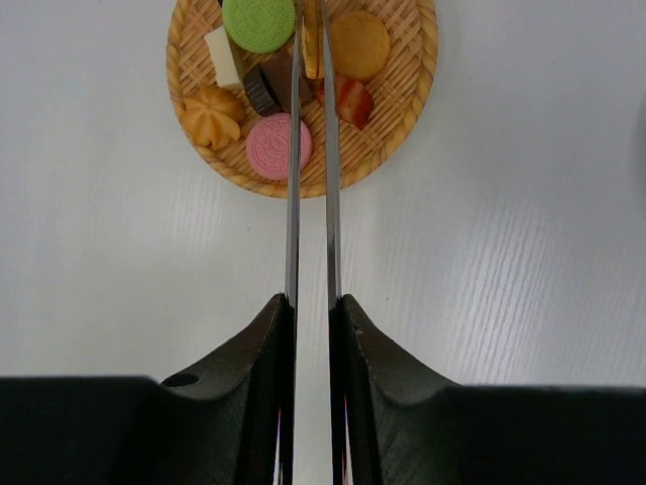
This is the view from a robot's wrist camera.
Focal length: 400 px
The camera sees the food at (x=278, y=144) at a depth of 25.6 cm.
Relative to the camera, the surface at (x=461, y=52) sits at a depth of 24.5 cm.
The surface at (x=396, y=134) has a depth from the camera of 23.9 cm.
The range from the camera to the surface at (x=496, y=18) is 23.8 cm.
